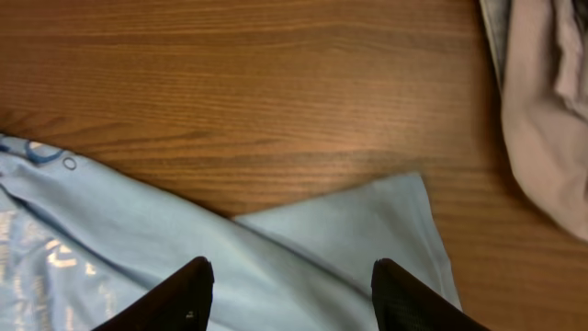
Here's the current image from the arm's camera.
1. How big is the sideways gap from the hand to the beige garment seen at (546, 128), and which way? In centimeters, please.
Compared with the fingertips, the beige garment seen at (546, 128) sits off to the side by 14.2 centimeters right.
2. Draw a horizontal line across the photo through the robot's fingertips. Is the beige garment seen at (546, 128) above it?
Yes.
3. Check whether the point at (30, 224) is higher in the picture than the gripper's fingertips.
Yes.
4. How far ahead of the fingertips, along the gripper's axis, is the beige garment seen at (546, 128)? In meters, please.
Projected onto the approach axis, the distance from the fingertips to the beige garment seen at (546, 128) comes to 0.088 meters.
